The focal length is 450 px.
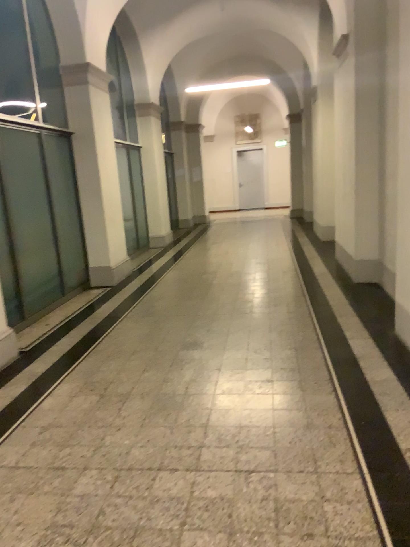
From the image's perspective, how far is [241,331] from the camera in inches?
169

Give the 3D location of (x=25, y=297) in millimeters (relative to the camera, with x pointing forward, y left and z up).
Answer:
(4773, 1884, -311)

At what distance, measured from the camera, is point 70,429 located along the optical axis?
9.12ft

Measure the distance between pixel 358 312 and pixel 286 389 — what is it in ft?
5.79

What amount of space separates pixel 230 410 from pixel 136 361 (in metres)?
1.16

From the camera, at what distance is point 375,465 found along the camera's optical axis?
7.32 ft

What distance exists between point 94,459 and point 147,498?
470 millimetres

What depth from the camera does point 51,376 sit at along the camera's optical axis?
11.7 ft

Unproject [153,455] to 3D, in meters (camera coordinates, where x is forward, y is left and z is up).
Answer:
(2.46, 0.27, -1.02)

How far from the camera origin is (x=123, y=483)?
2254mm

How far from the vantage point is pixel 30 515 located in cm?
208

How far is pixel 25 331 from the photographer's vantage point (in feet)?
14.5

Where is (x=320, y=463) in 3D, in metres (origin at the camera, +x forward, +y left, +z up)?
(2.29, -0.59, -0.99)

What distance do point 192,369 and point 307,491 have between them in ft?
5.06

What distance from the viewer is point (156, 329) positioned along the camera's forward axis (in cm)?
452

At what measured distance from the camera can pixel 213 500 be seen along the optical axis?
209cm

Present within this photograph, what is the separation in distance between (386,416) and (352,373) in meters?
0.62

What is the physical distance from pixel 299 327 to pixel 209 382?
1355 mm
